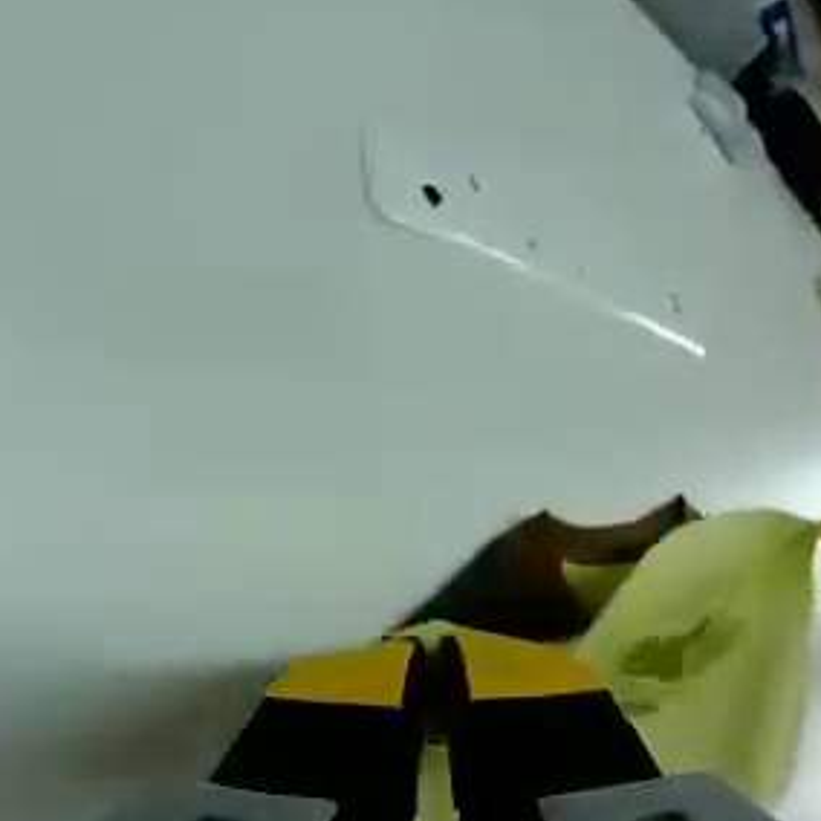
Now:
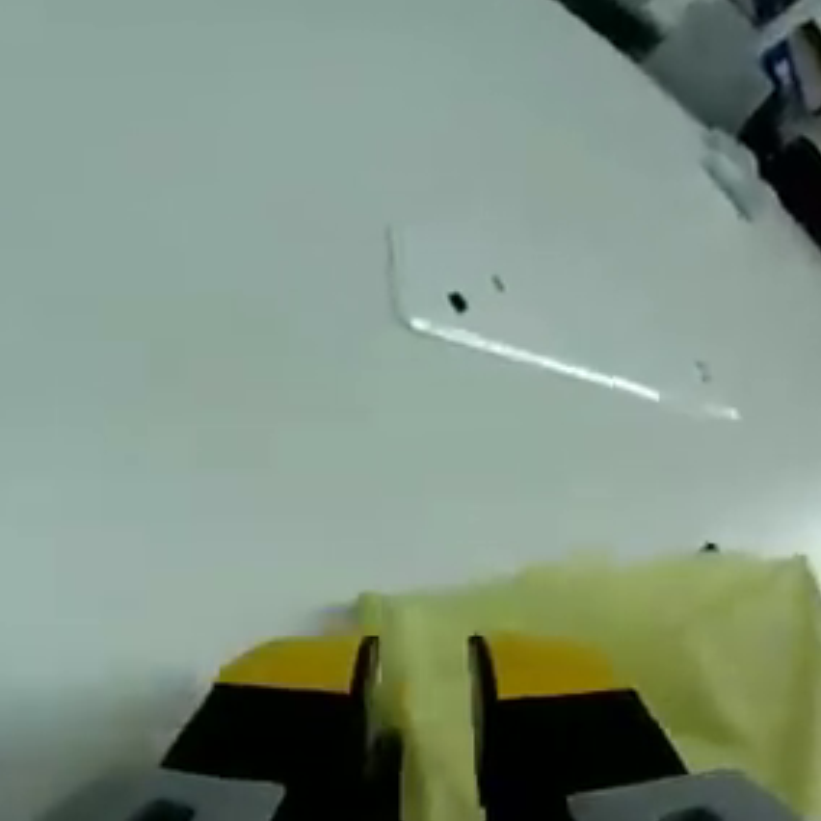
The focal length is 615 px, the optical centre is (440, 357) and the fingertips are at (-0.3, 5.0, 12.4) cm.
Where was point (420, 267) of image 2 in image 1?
[394, 158]
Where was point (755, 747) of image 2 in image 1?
[708, 718]
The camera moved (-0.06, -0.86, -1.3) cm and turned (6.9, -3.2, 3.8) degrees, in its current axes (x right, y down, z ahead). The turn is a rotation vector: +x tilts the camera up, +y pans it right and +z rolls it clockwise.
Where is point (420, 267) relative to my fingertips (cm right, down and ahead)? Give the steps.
Same point in image 1: (394, 158)
Lens distortion: too large to triangulate
Estimated depth ≈ 26.5 cm
Right of the camera = (x − centre x) × depth ÷ focal length = (420 − 440) × 26.5 ÷ 615 = -0.9 cm
Down from the camera = (y − centre y) × depth ÷ focal length = (267 − 357) × 26.5 ÷ 615 = -3.9 cm
From the fingertips = (right, down, depth) − fingertips = (-0.9, -3.9, 26.5) − (-0.3, 5.0, 12.4) = (-0.6, -8.9, 14.1) cm
If I closed now, would that point be between the fingertips? no
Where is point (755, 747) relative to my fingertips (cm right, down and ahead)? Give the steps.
Same point in image 1: (708, 718)
Lens distortion: too large to triangulate
Estimated depth ≈ 22.9 cm
Right of the camera ≈ 15.6 cm
Down from the camera ≈ 19.3 cm
From the fingertips = (right, down, depth) − fingertips = (15.6, 19.3, 22.9) − (-0.3, 5.0, 12.4) = (15.9, 14.3, 10.5) cm
If I closed now, would that point be between the fingertips? no
